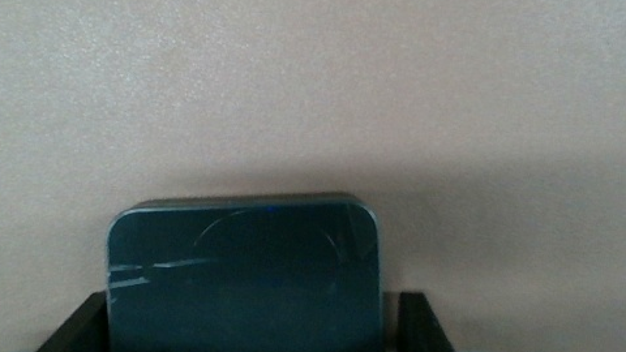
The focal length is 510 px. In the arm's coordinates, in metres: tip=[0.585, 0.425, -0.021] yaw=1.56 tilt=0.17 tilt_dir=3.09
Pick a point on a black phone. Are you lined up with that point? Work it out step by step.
Black phone: at (245, 305)
Spot straight below the gripper: (263, 306)
Offset right in the image ≈ -0.003 m
Offset up in the image ≈ 0.009 m
Image right, in the arm's axes = (cos(yaw), sin(yaw)) = (cos(1.56), sin(1.56)) = (0.011, 1.000)
Image up, in the arm's axes = (-sin(yaw), cos(yaw)) = (-1.000, 0.011)
Move = offset right × image right + offset up × image up = -0.003 × (0.011, 1.000) + 0.009 × (-1.000, 0.011) = (-0.009, -0.003) m
Target = tip + move = (0.585, 0.425) + (-0.009, -0.003) = (0.576, 0.422) m
Length of the move = √((-0.009)² + (-0.003)²) = 0.009 m
Lined up (within 0.02 m)? 0.009 < 0.02, so yes
